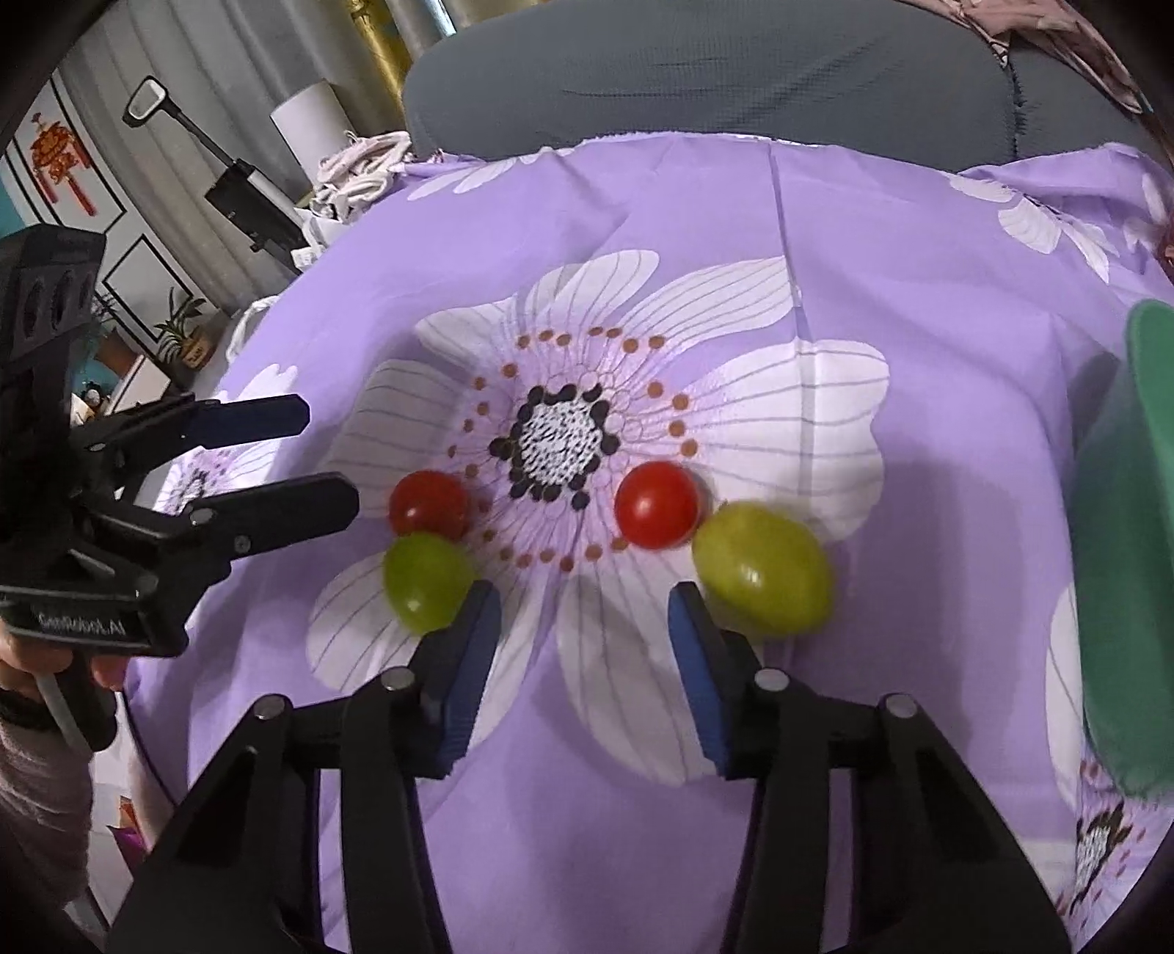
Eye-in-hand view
Query: With the red tomato at pixel (658, 501) as the goal, is the required motion of the purple flowered cloth at pixel (870, 346) to the left or to the right in the image?
Result: left
Query: Is the red tomato at pixel (658, 501) less broad than 10 millimetres?
Result: Nope.
Query: vertically in the picture, does the purple flowered cloth at pixel (870, 346) go down or up to reach the red tomato at pixel (658, 501)?
Result: down
